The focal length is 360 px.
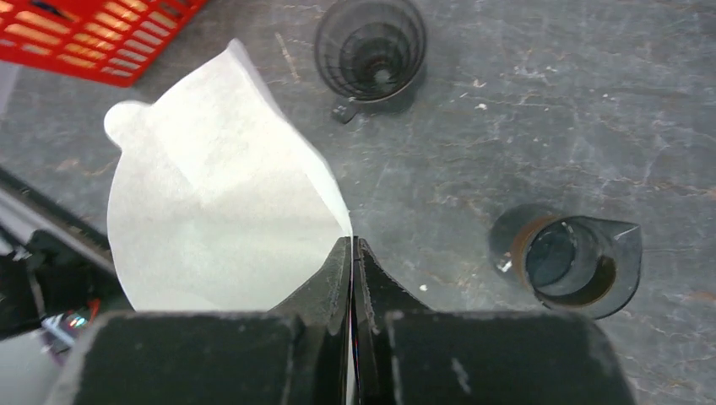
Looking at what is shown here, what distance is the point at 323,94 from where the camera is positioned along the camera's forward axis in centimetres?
42.1

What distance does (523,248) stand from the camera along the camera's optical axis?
0.906 feet

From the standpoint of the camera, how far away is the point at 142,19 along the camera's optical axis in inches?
15.67

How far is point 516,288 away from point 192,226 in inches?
13.59

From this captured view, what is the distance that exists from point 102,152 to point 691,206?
68.1 cm

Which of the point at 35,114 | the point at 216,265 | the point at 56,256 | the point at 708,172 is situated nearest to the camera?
the point at 216,265

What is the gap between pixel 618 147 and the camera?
357 millimetres

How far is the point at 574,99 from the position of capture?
0.366 metres

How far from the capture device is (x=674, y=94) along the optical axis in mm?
348

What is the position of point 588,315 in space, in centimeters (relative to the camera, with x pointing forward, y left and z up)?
(25.6, -16.5, -7.9)

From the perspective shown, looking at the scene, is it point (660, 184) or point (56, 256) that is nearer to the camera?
point (660, 184)

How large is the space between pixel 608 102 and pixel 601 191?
0.294 ft

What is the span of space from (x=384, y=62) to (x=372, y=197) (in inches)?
5.81

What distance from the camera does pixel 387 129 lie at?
40.5 centimetres

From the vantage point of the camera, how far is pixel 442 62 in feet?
1.292

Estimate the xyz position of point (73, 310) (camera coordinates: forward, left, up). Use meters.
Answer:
(0.454, 0.356, -0.136)

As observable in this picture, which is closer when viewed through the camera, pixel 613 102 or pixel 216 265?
pixel 216 265
